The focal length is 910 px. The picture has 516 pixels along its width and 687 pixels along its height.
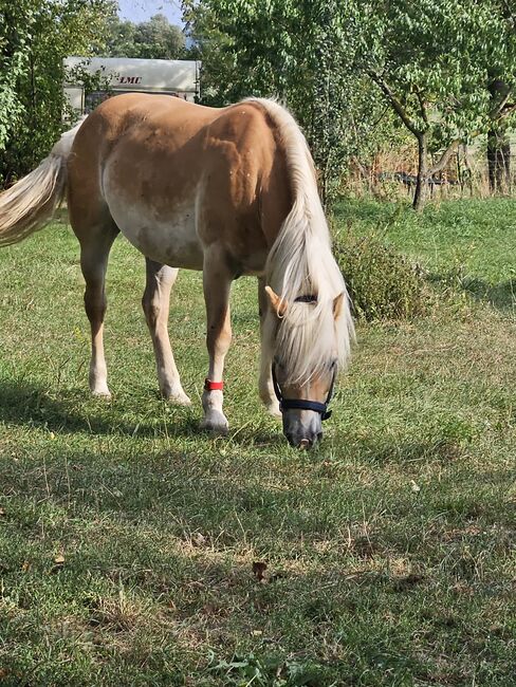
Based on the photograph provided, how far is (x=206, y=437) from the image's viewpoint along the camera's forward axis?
516cm

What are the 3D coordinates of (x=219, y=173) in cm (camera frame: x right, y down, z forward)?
(-22, -96, 516)

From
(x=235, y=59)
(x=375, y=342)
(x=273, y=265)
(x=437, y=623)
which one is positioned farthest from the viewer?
(x=235, y=59)

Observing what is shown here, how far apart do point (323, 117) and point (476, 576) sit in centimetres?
821

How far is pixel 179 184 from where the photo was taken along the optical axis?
18.0 ft

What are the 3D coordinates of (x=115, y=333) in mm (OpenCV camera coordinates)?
(-1234, -87, 7918)

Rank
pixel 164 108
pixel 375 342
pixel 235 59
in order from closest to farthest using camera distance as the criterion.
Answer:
pixel 164 108, pixel 375 342, pixel 235 59

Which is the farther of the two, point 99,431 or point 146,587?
point 99,431

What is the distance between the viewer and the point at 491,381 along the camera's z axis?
632 cm

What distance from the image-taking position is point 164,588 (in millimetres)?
3188

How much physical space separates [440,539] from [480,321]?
4.83 metres

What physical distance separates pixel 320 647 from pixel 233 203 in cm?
286

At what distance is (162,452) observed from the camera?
4820mm

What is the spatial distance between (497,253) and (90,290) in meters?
7.80

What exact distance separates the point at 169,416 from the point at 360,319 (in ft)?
10.5

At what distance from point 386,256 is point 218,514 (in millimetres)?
5139

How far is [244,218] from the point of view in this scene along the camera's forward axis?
16.6ft

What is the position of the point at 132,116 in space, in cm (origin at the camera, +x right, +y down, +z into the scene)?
(-84, -152, 612)

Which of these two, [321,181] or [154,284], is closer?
[154,284]

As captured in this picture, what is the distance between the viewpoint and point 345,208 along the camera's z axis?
1692 centimetres

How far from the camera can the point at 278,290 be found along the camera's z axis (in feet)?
15.4

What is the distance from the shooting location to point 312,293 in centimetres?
454

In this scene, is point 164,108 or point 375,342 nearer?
point 164,108
